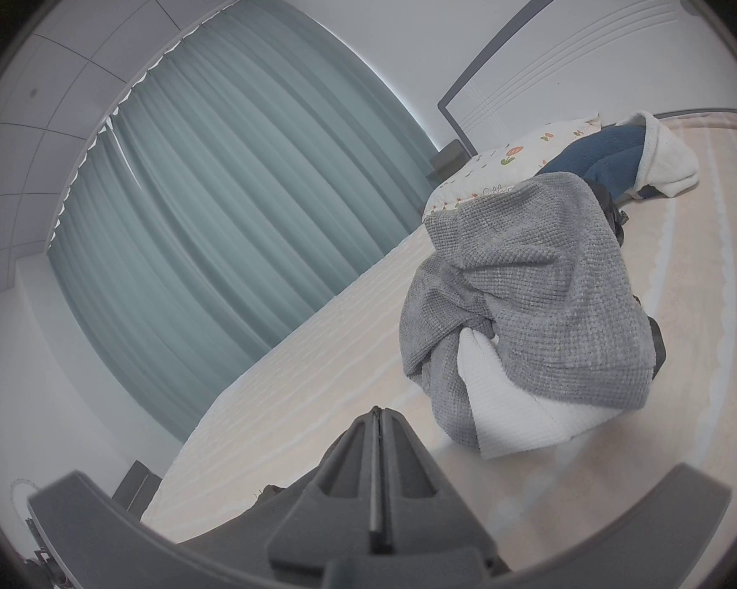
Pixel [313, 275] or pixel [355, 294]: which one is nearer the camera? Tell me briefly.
Should be pixel [355, 294].

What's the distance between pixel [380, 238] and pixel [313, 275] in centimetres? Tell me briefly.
Just about 47.5 centimetres.

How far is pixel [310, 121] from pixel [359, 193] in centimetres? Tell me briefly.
About 55.9 centimetres, straight-line.

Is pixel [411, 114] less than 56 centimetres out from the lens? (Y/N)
N

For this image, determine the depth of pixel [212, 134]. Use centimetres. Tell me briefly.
I'd say 102.1 centimetres.

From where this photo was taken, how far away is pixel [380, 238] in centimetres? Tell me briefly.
The depth is 132.5 centimetres.

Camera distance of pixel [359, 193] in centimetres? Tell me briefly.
124.7 centimetres or so.

